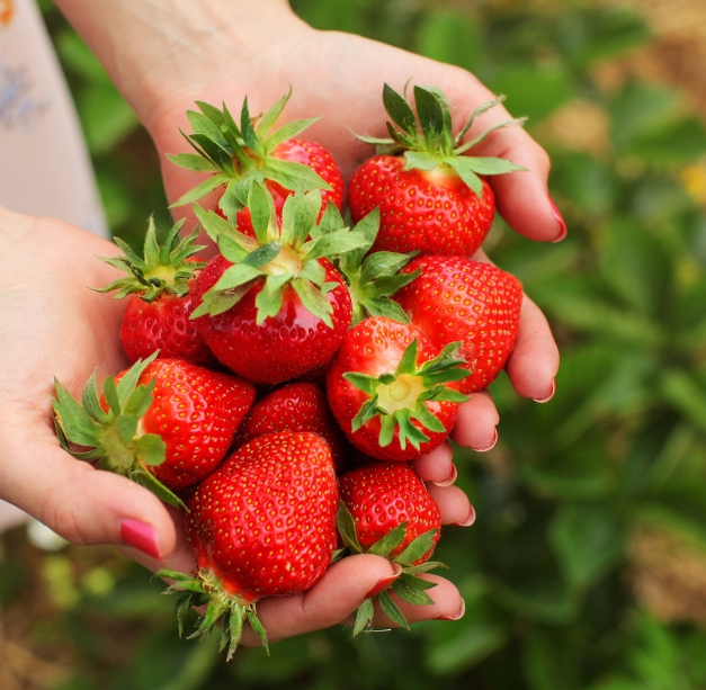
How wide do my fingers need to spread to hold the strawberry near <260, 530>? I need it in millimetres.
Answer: Somewhere near 39 mm.
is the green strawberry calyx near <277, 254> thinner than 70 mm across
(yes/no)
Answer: yes
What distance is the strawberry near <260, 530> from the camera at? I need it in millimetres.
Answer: 329 mm from the camera.
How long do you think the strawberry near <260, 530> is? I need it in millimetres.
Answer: Roughly 61 mm.
